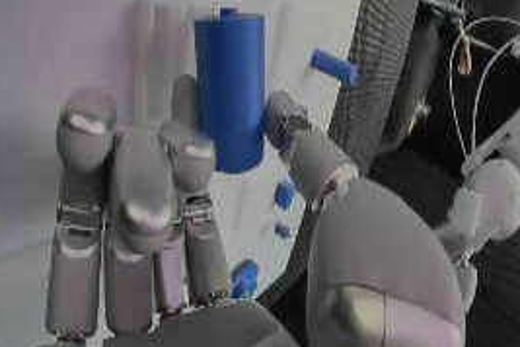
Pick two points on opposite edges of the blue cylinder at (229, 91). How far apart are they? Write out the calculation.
True size ~ 2.8 cm
Endpoints: (199, 91), (263, 91)
Size in pixels = 263 - 199 = 64 px
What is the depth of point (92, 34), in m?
0.11
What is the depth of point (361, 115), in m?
0.45
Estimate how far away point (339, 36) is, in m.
0.27
